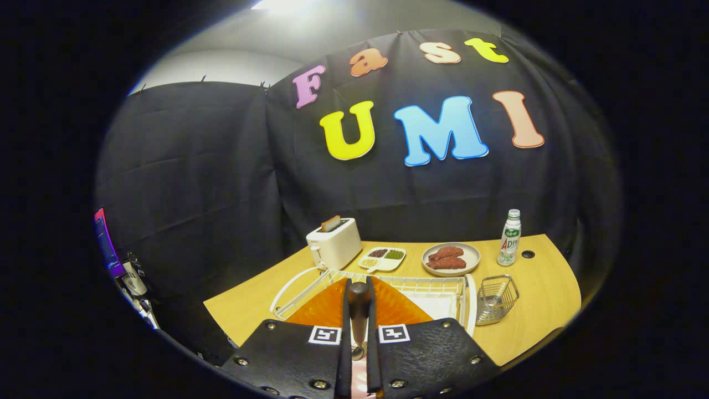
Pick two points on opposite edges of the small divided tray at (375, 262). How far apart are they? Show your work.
Actual size ≈ 17.5 cm
Edge pixels: (358, 261), (405, 256)
Apparent size = sqrt((405 - 358)^2 + (261 - 256)^2) = 47 px
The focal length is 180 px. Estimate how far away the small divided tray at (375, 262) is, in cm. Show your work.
Distance from the camera = focal length * actual size / apparent size = 180 * 17.5 / 47 = 67.0 cm
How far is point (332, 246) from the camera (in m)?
0.59
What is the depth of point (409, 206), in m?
0.77
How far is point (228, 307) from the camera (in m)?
0.39
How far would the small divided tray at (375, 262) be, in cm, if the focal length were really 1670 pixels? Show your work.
Distance from the camera = focal length * actual size / apparent size = 1670 * 17.5 / 47 = 621.8 cm
